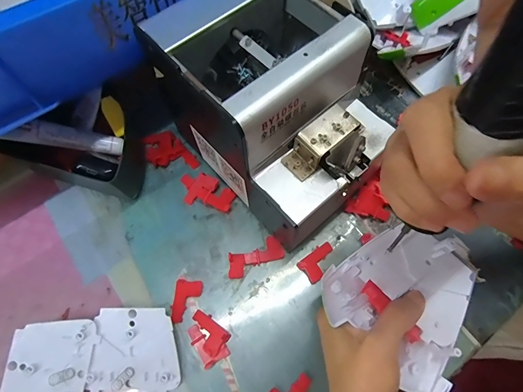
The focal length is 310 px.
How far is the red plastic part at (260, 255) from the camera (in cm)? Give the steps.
Opposite edges: (228, 272), (284, 248)
True span: about 5.8 cm
Span in the image = sqrt((284 - 228)^2 + (272 - 248)^2) = 61 px
Distance = focal length * true span / span in the image = 310 * 5.8 / 61 = 29.5 cm
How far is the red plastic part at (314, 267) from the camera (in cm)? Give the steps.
Opposite edges: (300, 270), (330, 245)
True span: about 3.7 cm
Span in the image = sqrt((330 - 300)^2 + (270 - 245)^2) = 39 px
Distance = focal length * true span / span in the image = 310 * 3.7 / 39 = 29.4 cm
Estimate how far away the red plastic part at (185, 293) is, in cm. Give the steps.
Opposite edges: (184, 279), (174, 324)
True span: about 4.2 cm
Span in the image = sqrt((184 - 174)^2 + (324 - 279)^2) = 46 px
Distance = focal length * true span / span in the image = 310 * 4.2 / 46 = 28.3 cm
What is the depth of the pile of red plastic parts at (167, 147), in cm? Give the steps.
Opposite edges: (145, 157), (198, 160)
True span: about 5.7 cm
Span in the image = sqrt((198 - 145)^2 + (160 - 157)^2) = 53 px
Distance = focal length * true span / span in the image = 310 * 5.7 / 53 = 33.3 cm
